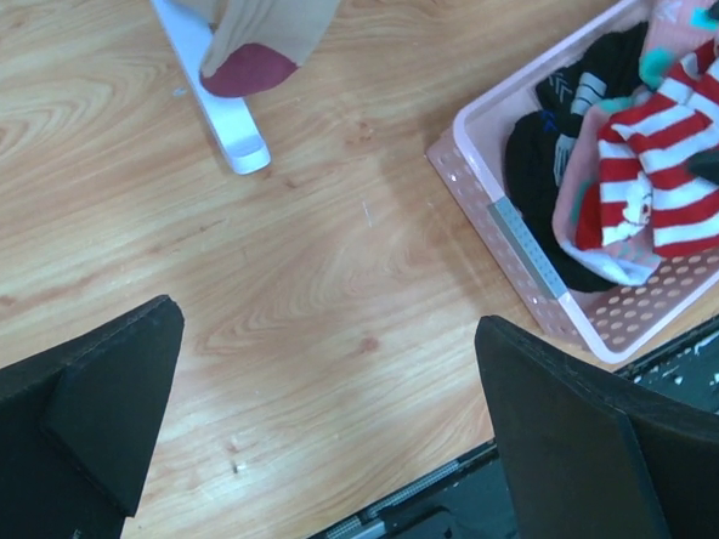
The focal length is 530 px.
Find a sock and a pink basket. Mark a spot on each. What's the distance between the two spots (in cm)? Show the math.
Sock: pixel (705, 113), depth ≈ 35.9 cm
Pink basket: pixel (458, 155), depth ≈ 38.0 cm
Difference in the image plane ≈ 16.8 cm
Depth difference = 38.0 - 35.9 = 2.1 cm
Distance = √(difference in the image plane² + depth difference²) = √(16.8² + 2.1²) = 16.9 cm
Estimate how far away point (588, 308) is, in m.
0.44
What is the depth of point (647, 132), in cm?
36.8
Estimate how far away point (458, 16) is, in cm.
45.0
